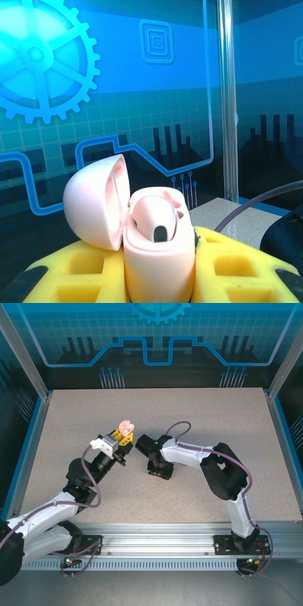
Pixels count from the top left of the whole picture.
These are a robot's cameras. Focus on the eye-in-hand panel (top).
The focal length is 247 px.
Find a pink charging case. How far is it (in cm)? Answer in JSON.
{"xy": [157, 251], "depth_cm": 6.0}
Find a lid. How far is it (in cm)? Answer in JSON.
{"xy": [97, 202], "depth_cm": 6.2}
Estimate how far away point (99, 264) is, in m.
0.068
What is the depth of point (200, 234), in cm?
7.8
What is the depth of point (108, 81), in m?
0.619
